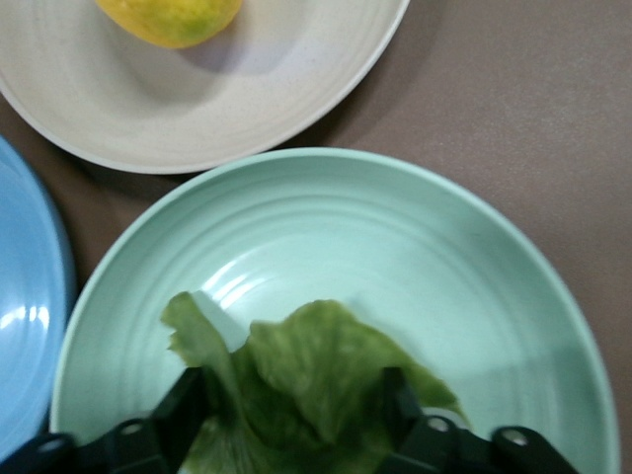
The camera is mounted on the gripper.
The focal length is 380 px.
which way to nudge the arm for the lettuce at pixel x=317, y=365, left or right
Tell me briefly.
Easy: right.
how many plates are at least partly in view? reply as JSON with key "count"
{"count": 3}
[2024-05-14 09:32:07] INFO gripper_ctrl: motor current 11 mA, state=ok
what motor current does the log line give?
11 mA
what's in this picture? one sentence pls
A black gripper is over a leafy green on a mint plate, with part of a blue plate to the left and a cream plate holding a yellow item above, all on a brownish surface.
